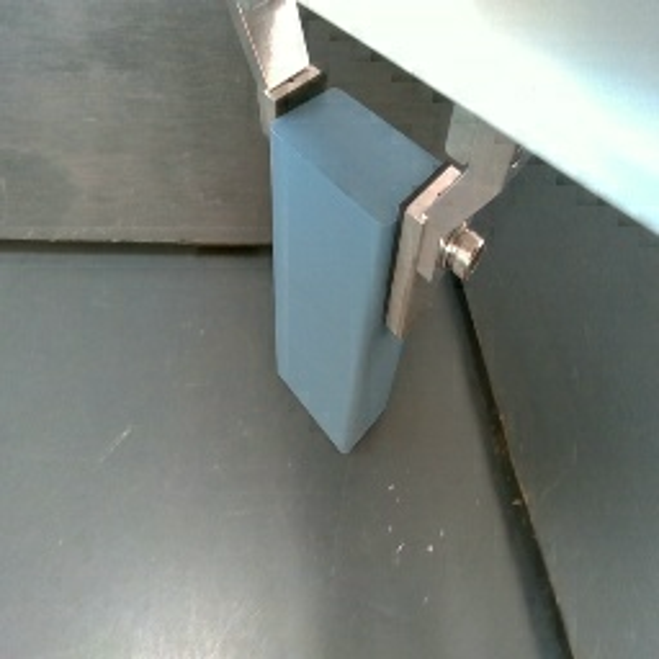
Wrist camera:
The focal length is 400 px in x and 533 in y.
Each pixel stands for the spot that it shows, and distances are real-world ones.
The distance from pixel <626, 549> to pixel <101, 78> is 11.4 in.
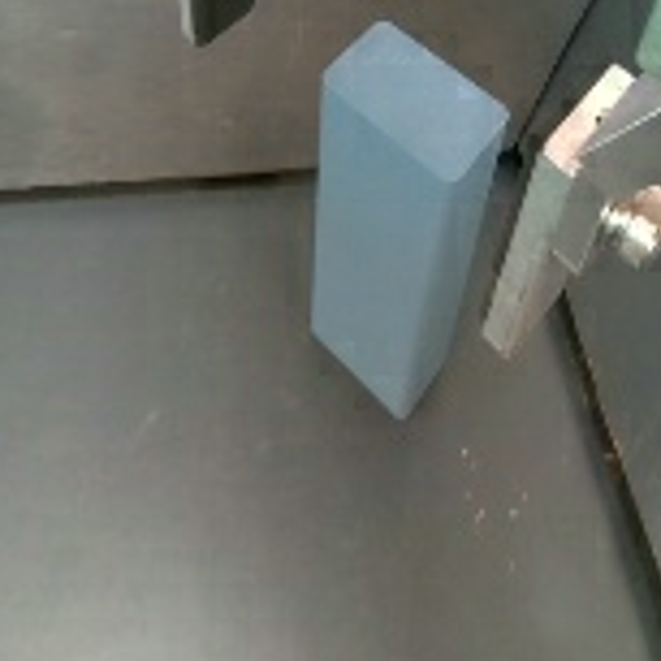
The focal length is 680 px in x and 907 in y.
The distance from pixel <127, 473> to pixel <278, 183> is 4.9 in.
